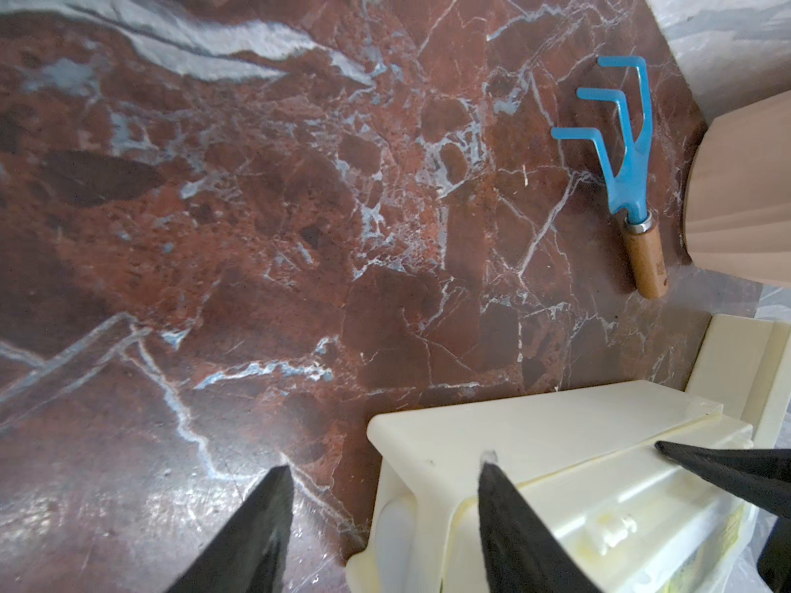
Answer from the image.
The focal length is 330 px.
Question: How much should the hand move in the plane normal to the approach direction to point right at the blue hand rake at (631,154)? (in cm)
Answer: right by 16.8 cm, up by 6.6 cm

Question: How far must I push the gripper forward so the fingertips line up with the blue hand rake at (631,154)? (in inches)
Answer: 7.1 in

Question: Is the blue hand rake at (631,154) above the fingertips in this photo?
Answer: yes

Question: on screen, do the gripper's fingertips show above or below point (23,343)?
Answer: below

